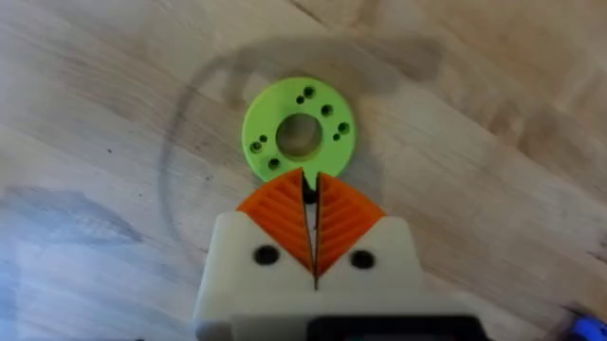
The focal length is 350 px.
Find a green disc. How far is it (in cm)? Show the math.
Position in the image: (298, 95)
Endpoints: (243, 121), (353, 141)
Size in the image = √((353 − 243)² + (141 − 121)²) = 112 px
True size ≈ 8.5 cm
Depth = focal length × true size ÷ size in the image = 350 × 8.5 ÷ 112 = 26.6 cm
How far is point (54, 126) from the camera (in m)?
0.259
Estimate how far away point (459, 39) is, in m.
0.275
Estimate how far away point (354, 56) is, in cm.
27.0
